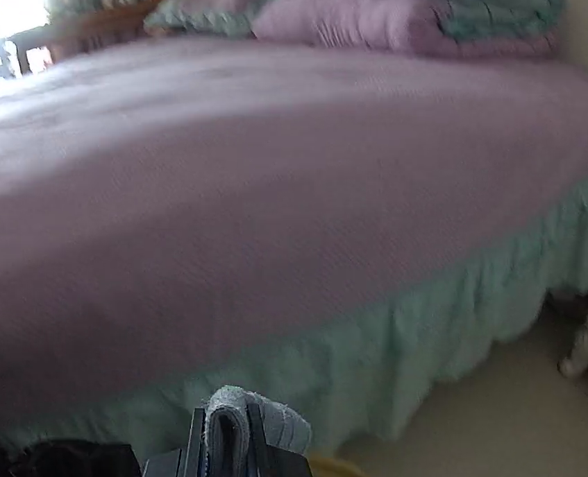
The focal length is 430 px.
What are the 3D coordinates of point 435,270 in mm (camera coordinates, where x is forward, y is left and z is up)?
(427, -148, -29)

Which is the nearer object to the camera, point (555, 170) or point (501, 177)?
point (501, 177)

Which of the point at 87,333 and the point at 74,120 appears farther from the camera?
the point at 74,120

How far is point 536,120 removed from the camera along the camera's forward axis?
463 millimetres

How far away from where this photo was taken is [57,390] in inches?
9.81

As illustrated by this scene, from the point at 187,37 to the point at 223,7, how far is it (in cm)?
27.2

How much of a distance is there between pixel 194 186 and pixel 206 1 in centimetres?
125.9

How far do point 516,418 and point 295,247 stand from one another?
0.647 m

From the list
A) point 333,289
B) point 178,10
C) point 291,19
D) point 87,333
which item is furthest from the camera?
point 178,10

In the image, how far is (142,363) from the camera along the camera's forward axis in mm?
279

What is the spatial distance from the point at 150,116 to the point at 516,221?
0.430 metres

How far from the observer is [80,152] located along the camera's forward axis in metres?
0.299

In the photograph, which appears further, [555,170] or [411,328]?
[555,170]

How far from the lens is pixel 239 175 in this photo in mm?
292

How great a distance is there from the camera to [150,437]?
32.0cm

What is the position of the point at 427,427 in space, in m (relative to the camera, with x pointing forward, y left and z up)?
(0.667, -0.245, -0.314)

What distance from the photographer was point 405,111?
39.6cm

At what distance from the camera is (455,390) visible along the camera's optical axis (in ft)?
2.419

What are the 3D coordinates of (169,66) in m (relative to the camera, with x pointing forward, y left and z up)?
(0.667, 0.198, 0.302)

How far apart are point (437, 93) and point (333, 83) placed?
0.116m

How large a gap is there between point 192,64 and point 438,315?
20.90 inches

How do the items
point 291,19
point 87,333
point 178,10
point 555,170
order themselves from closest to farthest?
point 87,333, point 555,170, point 291,19, point 178,10

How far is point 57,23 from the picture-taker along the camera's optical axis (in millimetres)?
1825
